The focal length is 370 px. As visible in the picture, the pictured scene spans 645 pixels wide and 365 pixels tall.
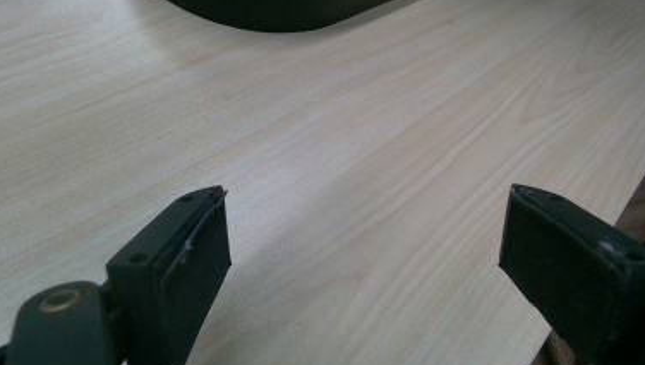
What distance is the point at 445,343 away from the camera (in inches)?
5.54

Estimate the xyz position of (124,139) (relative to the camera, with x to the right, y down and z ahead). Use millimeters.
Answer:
(-78, -17, 147)

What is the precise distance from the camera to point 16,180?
130 millimetres

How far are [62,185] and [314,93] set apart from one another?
0.11 m

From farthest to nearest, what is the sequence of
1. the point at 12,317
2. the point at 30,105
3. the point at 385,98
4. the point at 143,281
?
the point at 385,98
the point at 30,105
the point at 12,317
the point at 143,281

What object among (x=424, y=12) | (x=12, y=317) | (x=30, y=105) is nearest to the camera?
(x=12, y=317)

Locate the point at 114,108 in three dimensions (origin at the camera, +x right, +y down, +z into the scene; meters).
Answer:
(-0.085, -0.030, 0.152)

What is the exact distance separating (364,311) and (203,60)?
132 millimetres

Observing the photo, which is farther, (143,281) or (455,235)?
(455,235)

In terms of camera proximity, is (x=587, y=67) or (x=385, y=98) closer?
(x=385, y=98)

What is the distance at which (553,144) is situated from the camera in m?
0.21

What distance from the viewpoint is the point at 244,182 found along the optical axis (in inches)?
5.97

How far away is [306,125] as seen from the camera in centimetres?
17.3

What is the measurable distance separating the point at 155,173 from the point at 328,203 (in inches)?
2.72

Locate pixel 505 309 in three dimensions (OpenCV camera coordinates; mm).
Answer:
(77, 53, 154)

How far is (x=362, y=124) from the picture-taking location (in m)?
0.18

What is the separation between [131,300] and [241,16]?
6.14 inches

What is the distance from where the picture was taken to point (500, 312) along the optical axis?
152mm

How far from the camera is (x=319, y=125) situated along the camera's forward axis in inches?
6.87

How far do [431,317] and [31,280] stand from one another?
0.454 feet

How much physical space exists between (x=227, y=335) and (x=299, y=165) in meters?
0.07

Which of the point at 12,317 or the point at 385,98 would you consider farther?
the point at 385,98

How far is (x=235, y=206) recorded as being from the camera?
0.15 metres
